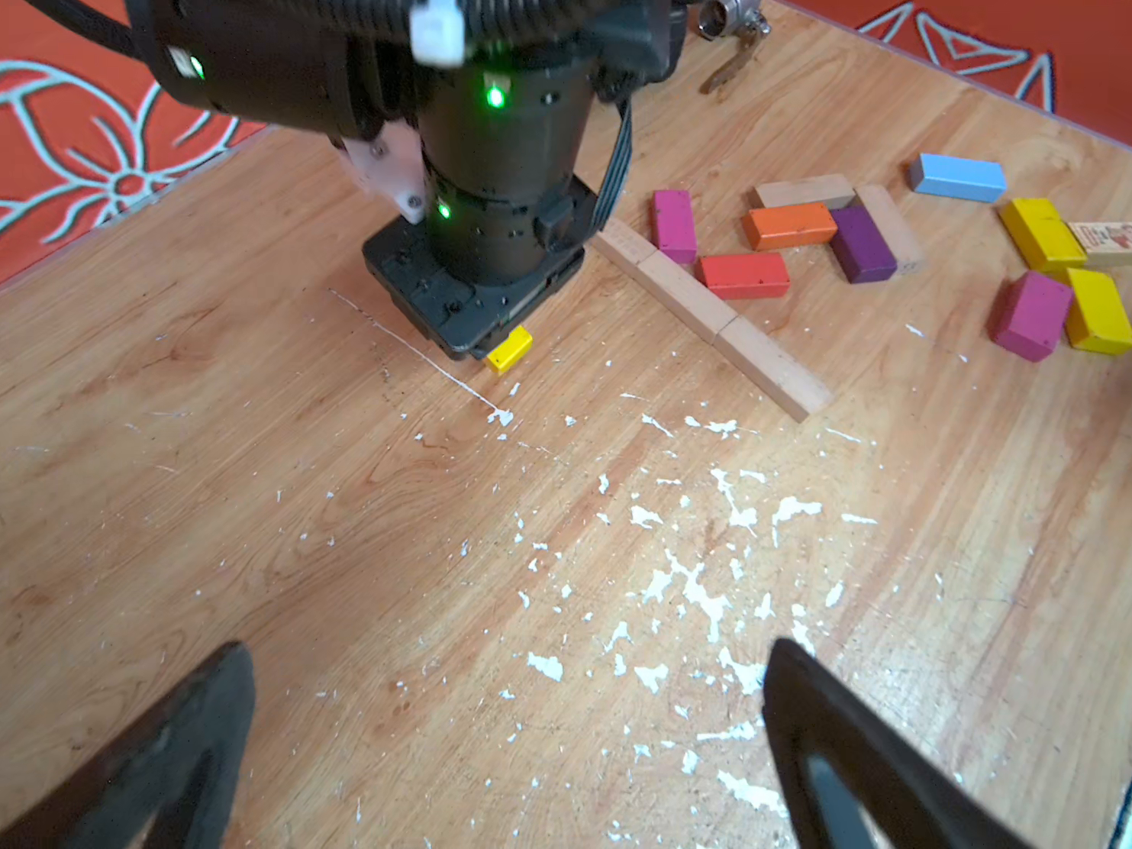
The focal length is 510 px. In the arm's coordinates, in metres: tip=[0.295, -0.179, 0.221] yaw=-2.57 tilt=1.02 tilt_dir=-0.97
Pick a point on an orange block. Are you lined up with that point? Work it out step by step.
Orange block: pixel (780, 227)
Where the gripper would land, going straight down: (524, 694)
Error right in the picture ~ 0.205 m
Error up in the picture ~ 0.293 m
Picture right, in the arm's axes = (cos(yaw), sin(yaw)) = (cos(-2.57), sin(-2.57)) = (-0.841, -0.541)
Picture up, in the arm's axes = (-sin(yaw), cos(yaw)) = (0.541, -0.841)
Move = error right * picture right + error up * picture up = 0.205 * (-0.841, -0.541) + 0.293 * (0.541, -0.841) = (-0.014, -0.357) m
New position = tip + move = (0.295, -0.179) + (-0.014, -0.357) = (0.281, -0.536) m
Length of the move = sqrt((-0.014)**2 + (-0.357)**2) = 0.357 m
Lined up (within 0.02 m)? 0.357 >= 0.02, so no
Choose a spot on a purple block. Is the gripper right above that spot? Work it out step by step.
Purple block: pixel (673, 224)
Where the gripper would land, going straight down: (524, 694)
Error right in the picture ~ 0.124 m
Error up in the picture ~ 0.297 m
Picture right, in the arm's axes = (cos(yaw), sin(yaw)) = (cos(-2.57), sin(-2.57)) = (-0.841, -0.541)
Picture up, in the arm's axes = (-sin(yaw), cos(yaw)) = (0.541, -0.841)
Move = error right * picture right + error up * picture up = 0.124 * (-0.841, -0.541) + 0.297 * (0.541, -0.841) = (0.056, -0.317) m
New position = tip + move = (0.295, -0.179) + (0.056, -0.317) = (0.351, -0.496) m
Length of the move = sqrt(0.056**2 + (-0.317)**2) = 0.322 m
Lined up (within 0.02 m)? 0.322 >= 0.02, so no
